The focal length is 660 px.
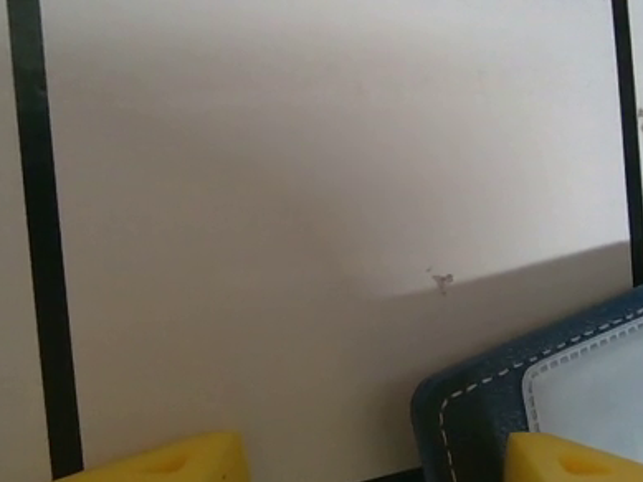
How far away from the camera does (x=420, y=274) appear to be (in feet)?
0.343

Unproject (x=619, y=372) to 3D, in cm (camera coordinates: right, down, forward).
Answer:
(5.0, 2.2, 10.7)

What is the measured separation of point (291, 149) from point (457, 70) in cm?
3.2

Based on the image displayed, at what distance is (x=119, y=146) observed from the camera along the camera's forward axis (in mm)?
91

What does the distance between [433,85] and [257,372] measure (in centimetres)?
5.3

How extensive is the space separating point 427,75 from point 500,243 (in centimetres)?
3.1

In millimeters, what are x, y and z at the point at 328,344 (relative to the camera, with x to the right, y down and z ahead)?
(1, 16, 100)

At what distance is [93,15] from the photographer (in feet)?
0.293

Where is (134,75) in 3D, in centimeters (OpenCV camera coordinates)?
(-2.6, -2.3, 9.1)

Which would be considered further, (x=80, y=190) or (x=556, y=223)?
(x=556, y=223)

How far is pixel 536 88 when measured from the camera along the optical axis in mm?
111

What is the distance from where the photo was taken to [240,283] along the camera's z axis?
3.77 inches

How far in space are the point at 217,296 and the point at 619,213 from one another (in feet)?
0.243

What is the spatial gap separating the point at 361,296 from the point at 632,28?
0.238ft

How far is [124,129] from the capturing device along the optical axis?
0.091 metres

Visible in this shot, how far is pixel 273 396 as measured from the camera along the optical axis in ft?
0.320

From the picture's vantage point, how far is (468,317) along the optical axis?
107mm

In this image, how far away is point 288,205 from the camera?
3.85 inches

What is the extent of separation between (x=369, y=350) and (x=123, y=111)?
0.165 ft

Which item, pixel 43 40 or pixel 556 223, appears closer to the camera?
pixel 43 40
